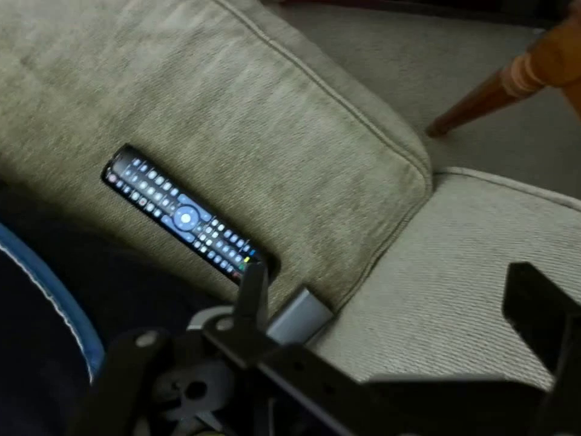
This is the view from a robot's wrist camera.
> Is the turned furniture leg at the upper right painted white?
No, it's brown wood.
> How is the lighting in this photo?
The lighting is rather dim, with the dark areas at the bottom showing little detail.
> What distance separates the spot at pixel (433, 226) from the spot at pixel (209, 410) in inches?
14.4 in
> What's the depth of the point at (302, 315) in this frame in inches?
19.6 in
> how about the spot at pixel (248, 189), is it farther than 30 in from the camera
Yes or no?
no
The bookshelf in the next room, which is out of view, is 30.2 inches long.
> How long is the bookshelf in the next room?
The bookshelf is 30.2 inches long.
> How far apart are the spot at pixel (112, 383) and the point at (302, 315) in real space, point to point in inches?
16.3 in
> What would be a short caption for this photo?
Remote control on a sofa cushion
